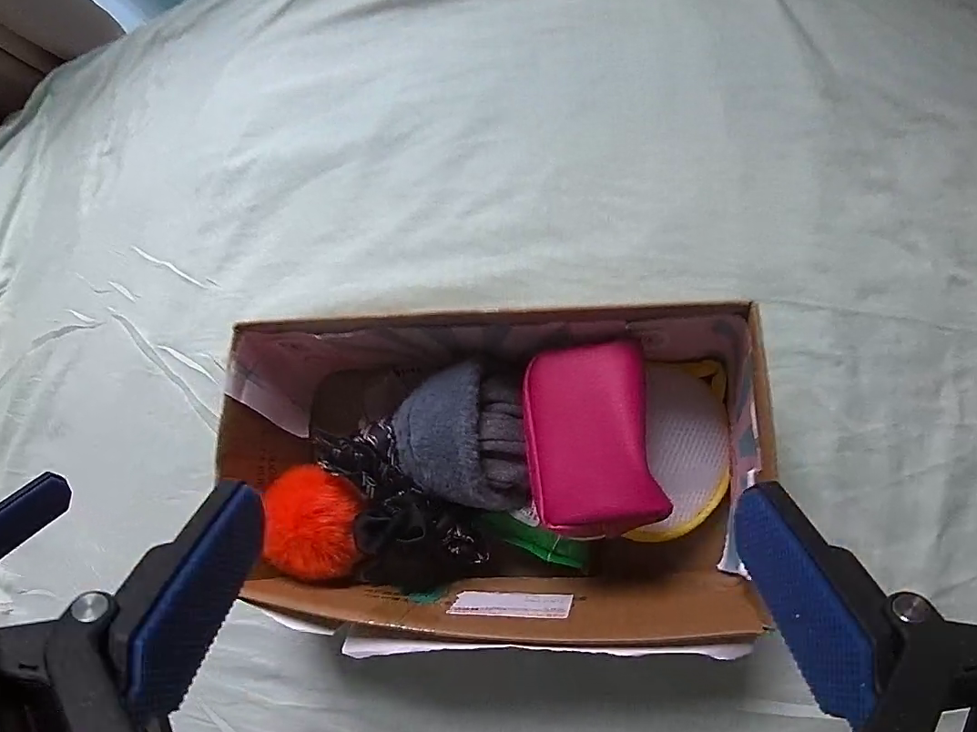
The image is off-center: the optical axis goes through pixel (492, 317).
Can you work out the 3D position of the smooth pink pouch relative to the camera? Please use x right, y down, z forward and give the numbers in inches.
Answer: (1.9, 3.1, 10.4)
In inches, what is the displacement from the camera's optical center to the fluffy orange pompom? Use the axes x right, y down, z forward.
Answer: (-4.3, 4.2, 12.3)
